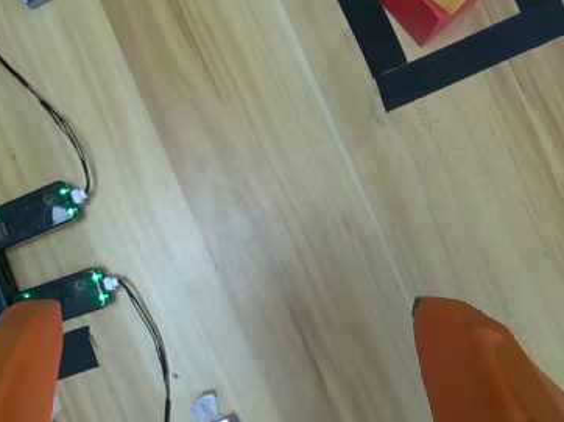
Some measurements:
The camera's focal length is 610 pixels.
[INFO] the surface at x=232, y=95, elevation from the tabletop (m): 0.000
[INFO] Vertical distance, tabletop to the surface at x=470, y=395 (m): 0.226
